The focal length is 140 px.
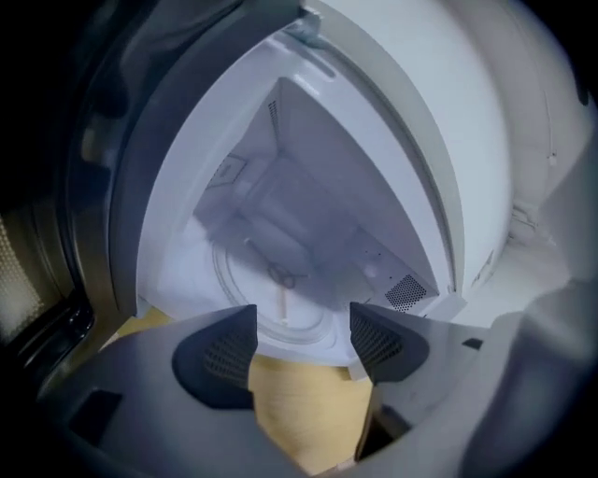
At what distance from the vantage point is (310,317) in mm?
218

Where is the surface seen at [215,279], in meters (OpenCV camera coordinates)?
(-0.102, 0.050, 0.149)

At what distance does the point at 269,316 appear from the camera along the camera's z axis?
0.160 m

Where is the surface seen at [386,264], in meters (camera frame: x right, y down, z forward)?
(0.167, 0.054, 0.251)

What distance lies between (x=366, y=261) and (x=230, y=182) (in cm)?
31.3

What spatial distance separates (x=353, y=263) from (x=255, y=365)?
0.888ft

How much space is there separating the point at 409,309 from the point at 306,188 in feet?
0.999

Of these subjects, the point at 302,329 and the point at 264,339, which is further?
the point at 302,329

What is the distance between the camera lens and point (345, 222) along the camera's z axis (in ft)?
1.143

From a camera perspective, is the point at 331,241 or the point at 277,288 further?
the point at 331,241

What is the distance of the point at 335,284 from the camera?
12.49 inches

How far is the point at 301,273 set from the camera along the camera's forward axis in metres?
0.313

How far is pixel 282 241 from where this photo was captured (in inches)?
13.84

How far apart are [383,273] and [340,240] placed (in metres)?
0.145

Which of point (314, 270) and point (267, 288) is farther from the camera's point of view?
point (314, 270)

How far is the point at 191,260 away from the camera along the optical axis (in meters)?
0.135

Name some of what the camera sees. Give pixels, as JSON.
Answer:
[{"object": "yellow tabletop", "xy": [299, 411]}]

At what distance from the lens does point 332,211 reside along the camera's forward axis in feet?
1.103
